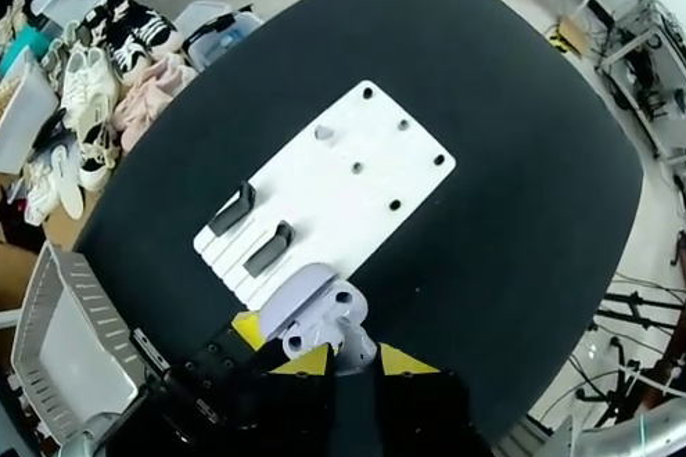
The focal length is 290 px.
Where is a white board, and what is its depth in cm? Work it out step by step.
Position in the image: (363, 158)
Edge pixels: (274, 156), (371, 252)
Span in the image = sqrt((371 - 274)**2 + (252 - 156)**2) = 136 px
Actual span ~ 15.9 cm
Distance = focal length * actual span / span in the image = 290 * 15.9 / 136 = 33.9 cm
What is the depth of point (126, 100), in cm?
49.2
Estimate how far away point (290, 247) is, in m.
0.319
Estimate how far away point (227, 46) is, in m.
0.927
